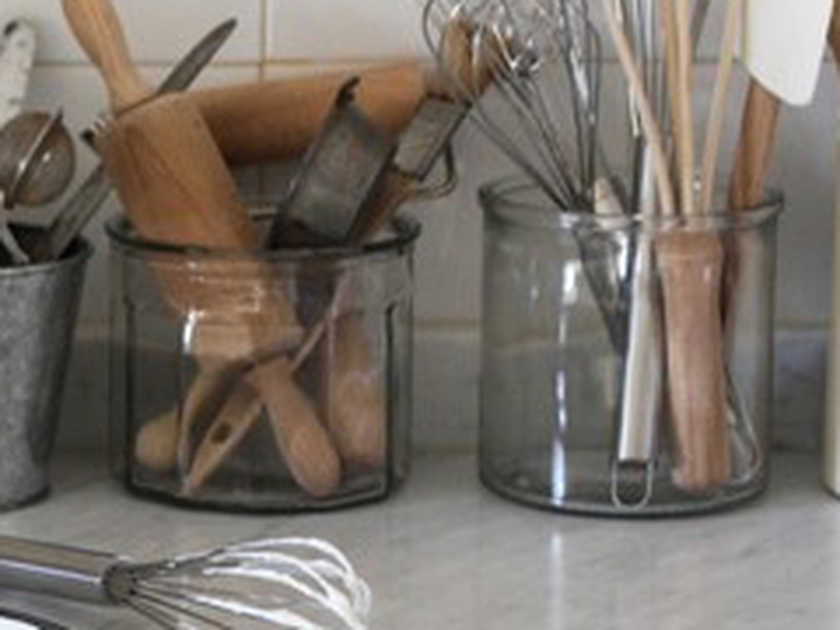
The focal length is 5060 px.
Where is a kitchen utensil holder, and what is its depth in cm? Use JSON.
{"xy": [593, 365], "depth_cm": 213.6}
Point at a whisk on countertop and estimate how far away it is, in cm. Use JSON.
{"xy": [208, 600], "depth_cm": 194.3}
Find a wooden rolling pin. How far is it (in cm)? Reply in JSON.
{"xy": [201, 218], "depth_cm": 212.8}
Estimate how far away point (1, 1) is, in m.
2.233
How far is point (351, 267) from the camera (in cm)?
211.2
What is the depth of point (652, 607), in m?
2.017
